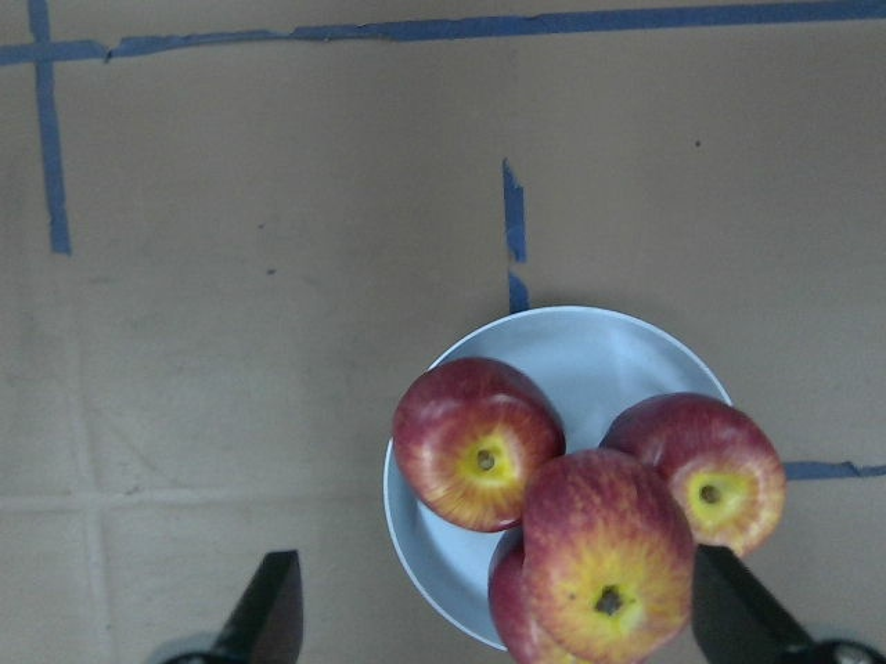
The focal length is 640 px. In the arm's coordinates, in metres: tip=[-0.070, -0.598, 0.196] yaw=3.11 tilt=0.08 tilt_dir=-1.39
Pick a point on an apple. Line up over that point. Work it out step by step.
Apple: pixel (475, 425)
Going straight down, the gripper lands at: (479, 461)
Error right in the picture ≈ -0.001 m
Error up in the picture ≈ 0.015 m
Picture right, in the arm's axes = (cos(yaw), sin(yaw)) = (cos(3.11), sin(3.11)) = (-1.000, 0.032)
Picture up, in the arm's axes = (-sin(yaw), cos(yaw)) = (-0.032, -1.000)
Move = error right × picture right + error up × picture up = -0.001 × (-1.000, 0.032) + 0.015 × (-0.032, -1.000) = (0.001, -0.015) m
Target = tip + move = (-0.070, -0.598) + (0.001, -0.015) = (-0.069, -0.613) m
Distance to move = √(0.001² + (-0.015)²) = 0.015 m
Lined up to begin with (within 0.02 m)? 0.015 < 0.02, so yes
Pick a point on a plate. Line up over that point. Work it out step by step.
Plate: pixel (598, 360)
Going straight down, the gripper lands at: (479, 461)
Error right in the picture ≈ 0.064 m
Error up in the picture ≈ 0.036 m
Picture right, in the arm's axes = (cos(yaw), sin(yaw)) = (cos(3.11), sin(3.11)) = (-1.000, 0.032)
Picture up, in the arm's axes = (-sin(yaw), cos(yaw)) = (-0.032, -1.000)
Move = error right × picture right + error up × picture up = 0.064 × (-1.000, 0.032) + 0.036 × (-0.032, -1.000) = (-0.065, -0.034) m
Target = tip + move = (-0.070, -0.598) + (-0.065, -0.034) = (-0.135, -0.632) m
Distance to move = √((-0.065)² + (-0.034)²) = 0.073 m
Lined up to begin with (within 0.02 m)? 0.073 ≥ 0.02, so no
